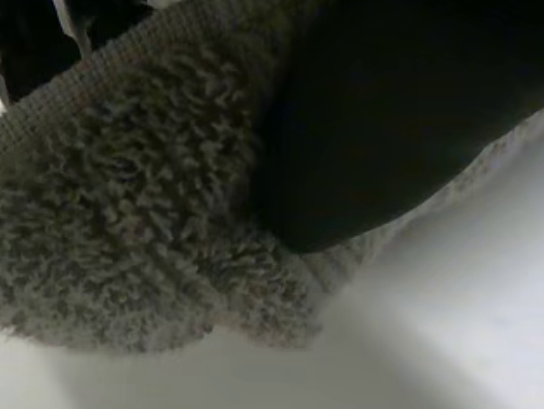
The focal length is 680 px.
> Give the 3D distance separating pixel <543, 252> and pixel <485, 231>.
~15 millimeters
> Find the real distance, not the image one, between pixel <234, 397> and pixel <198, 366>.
~15 millimeters
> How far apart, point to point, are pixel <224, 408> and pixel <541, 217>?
~96 millimeters
